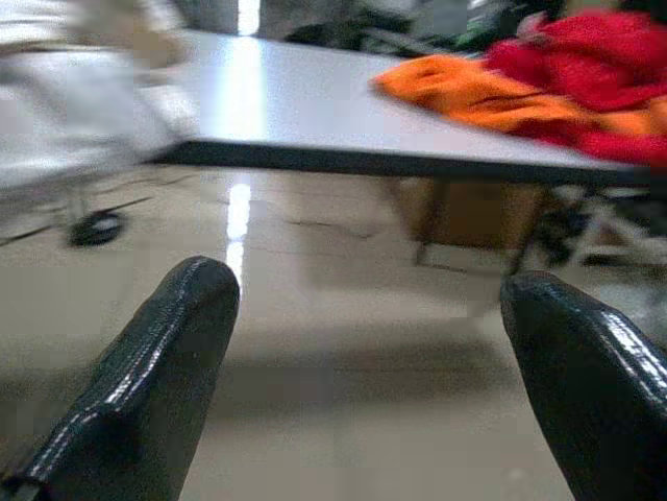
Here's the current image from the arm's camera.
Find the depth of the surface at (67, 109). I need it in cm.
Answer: Around 25.7 centimetres
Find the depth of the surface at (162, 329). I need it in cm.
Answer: Around 6.9 centimetres
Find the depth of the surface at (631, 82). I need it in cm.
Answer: Around 50.2 centimetres
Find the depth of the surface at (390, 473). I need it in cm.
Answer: Around 85.3 centimetres
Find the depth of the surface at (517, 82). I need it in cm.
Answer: Around 56.8 centimetres
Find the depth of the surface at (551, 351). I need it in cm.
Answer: Around 7.6 centimetres
